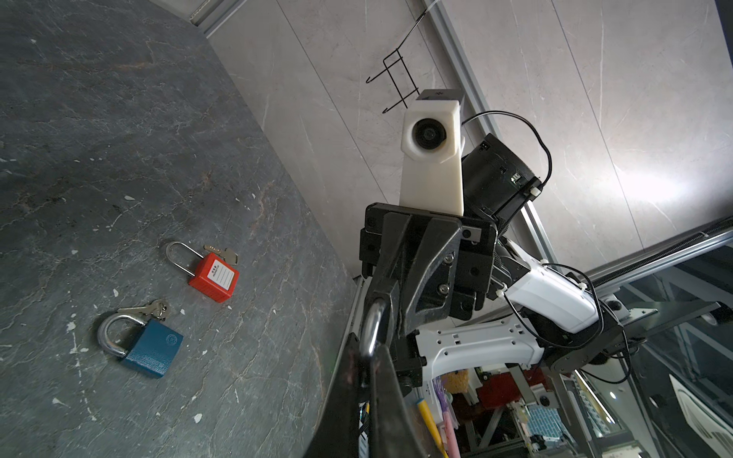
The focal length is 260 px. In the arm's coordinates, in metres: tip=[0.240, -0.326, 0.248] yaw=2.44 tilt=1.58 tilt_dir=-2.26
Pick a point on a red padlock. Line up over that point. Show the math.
Red padlock: pixel (214, 278)
Spot straight below the gripper: below the picture
Offset right in the picture ≈ -0.014 m
Offset up in the picture ≈ 0.187 m
Picture right, in the arm's axes = (cos(yaw), sin(yaw)) = (cos(2.44), sin(2.44)) = (-0.764, 0.645)
Picture up, in the arm's axes = (-sin(yaw), cos(yaw)) = (-0.645, -0.764)
Move = offset right × picture right + offset up × picture up = -0.014 × (-0.764, 0.645) + 0.187 × (-0.645, -0.764) = (-0.110, -0.152) m
Target = tip + move = (0.240, -0.326) + (-0.110, -0.152) = (0.130, -0.478) m
Distance to move = √((-0.110)² + (-0.152)²) = 0.188 m
Lined up already (within 0.02 m)? 0.188 ≥ 0.02, so no
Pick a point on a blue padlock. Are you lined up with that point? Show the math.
Blue padlock: pixel (153, 348)
Spot straight below the gripper: below the picture
Offset right in the picture ≈ -0.017 m
Offset up in the picture ≈ 0.097 m
Picture right, in the arm's axes = (cos(yaw), sin(yaw)) = (cos(2.44), sin(2.44)) = (-0.764, 0.645)
Picture up, in the arm's axes = (-sin(yaw), cos(yaw)) = (-0.645, -0.764)
Move = offset right × picture right + offset up × picture up = -0.017 × (-0.764, 0.645) + 0.097 × (-0.645, -0.764) = (-0.050, -0.085) m
Target = tip + move = (0.240, -0.326) + (-0.050, -0.085) = (0.190, -0.411) m
Distance to move = √((-0.050)² + (-0.085)²) = 0.099 m
Lined up (within 0.02 m)? 0.099 ≥ 0.02, so no
